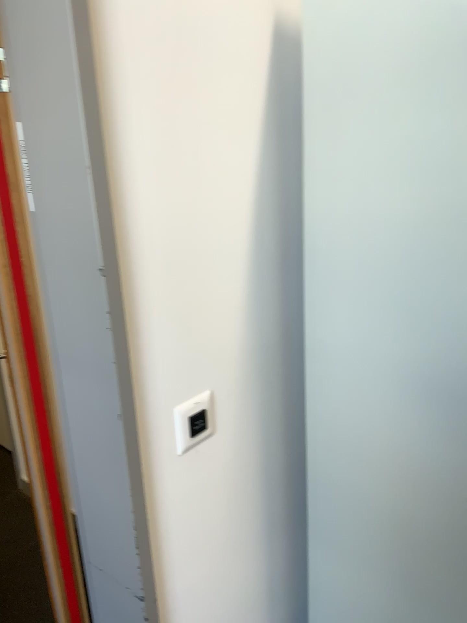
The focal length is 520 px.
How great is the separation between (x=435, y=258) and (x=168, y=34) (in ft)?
1.78

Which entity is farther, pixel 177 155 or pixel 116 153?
pixel 177 155

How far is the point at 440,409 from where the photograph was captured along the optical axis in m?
0.90

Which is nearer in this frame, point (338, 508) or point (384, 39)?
point (384, 39)

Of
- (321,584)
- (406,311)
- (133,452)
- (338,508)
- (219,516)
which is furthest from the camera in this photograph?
(321,584)

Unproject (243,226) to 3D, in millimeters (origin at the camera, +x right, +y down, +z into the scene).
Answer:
(20, -146, 966)

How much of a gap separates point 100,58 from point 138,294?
33 centimetres

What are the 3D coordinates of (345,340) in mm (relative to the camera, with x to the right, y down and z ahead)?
(219, 70, 1006)

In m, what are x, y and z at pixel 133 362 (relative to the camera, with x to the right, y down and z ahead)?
(-0.15, 0.09, 0.81)

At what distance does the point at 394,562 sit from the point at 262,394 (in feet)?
1.39

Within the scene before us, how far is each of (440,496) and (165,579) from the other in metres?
0.52

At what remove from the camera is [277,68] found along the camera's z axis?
982 millimetres

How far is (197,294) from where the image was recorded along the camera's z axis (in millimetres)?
896

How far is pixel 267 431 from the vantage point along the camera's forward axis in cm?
113

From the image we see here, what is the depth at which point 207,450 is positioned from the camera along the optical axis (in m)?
0.98

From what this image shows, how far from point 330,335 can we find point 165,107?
525mm

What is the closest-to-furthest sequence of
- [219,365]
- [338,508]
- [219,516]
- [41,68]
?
[41,68] < [219,365] < [219,516] < [338,508]

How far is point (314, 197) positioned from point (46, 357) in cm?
57

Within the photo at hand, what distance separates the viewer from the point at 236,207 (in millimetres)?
943

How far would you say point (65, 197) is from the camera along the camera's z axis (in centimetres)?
73

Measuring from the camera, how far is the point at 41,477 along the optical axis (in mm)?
1028

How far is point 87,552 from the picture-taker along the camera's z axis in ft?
3.21

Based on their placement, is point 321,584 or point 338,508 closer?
point 338,508
